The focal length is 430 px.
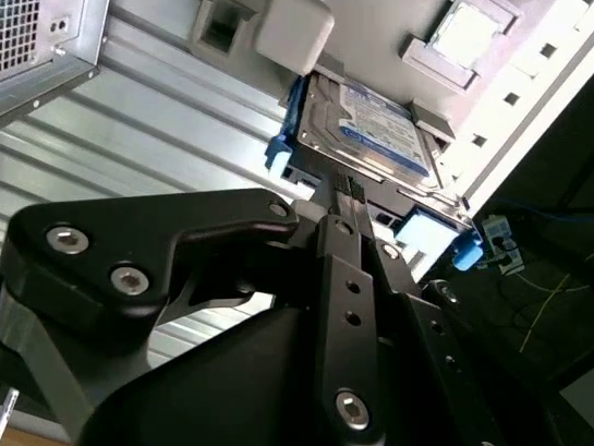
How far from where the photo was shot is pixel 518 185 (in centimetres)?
122.1

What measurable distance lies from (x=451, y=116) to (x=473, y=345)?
266mm

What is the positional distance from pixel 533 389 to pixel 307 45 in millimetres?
154

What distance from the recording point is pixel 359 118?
0.26m

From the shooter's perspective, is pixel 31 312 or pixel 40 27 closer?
pixel 31 312

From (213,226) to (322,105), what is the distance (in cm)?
16.4

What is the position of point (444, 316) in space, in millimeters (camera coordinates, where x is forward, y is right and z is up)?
(100, 35, -22)

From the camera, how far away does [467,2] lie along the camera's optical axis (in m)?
0.28

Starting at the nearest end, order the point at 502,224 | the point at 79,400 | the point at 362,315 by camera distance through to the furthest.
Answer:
the point at 79,400
the point at 362,315
the point at 502,224

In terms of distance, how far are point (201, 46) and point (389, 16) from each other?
0.426ft

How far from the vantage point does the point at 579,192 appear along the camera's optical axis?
1182 mm

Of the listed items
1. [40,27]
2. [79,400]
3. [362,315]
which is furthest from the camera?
[40,27]

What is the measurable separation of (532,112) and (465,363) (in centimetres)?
31.1

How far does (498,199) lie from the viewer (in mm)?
1238

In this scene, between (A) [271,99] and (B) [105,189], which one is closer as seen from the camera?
(A) [271,99]

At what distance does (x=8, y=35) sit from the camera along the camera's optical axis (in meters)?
0.24

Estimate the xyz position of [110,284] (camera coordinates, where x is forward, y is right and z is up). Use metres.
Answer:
(0.070, -0.030, -0.010)

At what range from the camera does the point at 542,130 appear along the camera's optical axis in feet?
1.11

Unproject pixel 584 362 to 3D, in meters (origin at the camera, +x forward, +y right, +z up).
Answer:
(1.515, 1.053, -0.511)

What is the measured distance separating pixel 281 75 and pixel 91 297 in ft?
0.95

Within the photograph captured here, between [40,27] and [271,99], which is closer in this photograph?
[40,27]

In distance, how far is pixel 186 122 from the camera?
0.36 metres

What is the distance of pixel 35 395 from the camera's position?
0.264 feet
